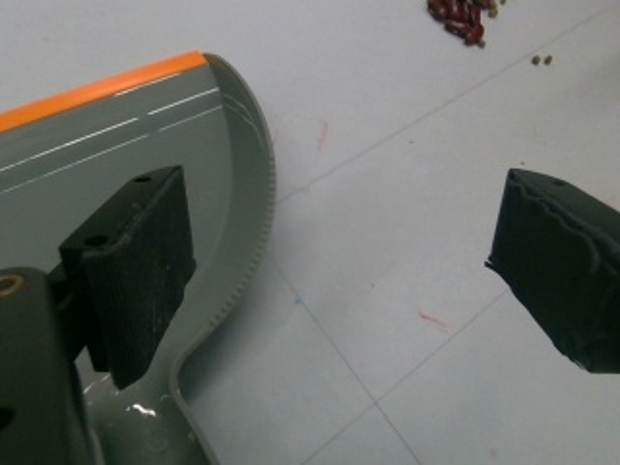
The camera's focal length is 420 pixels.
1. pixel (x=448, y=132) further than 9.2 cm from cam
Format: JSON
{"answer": true}
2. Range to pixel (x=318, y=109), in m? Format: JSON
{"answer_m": 0.208}
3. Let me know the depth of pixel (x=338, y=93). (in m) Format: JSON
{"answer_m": 0.213}
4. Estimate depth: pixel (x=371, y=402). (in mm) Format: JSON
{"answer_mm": 155}
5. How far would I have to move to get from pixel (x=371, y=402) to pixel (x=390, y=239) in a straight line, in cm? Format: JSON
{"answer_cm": 6.7}
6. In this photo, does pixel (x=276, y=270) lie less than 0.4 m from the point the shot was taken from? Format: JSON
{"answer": true}
